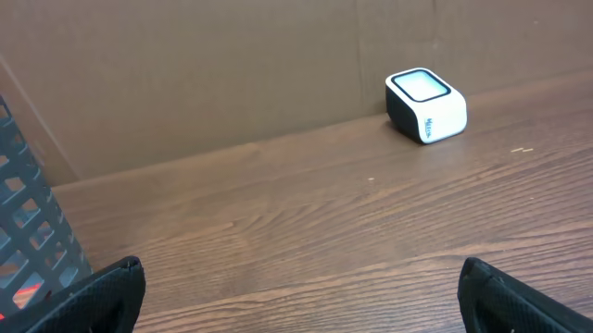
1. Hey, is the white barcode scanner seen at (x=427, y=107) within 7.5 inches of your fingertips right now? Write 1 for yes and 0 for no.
0
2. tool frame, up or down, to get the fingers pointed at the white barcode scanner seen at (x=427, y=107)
down
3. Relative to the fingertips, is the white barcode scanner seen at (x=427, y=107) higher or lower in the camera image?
higher
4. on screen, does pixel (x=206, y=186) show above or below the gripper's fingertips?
above
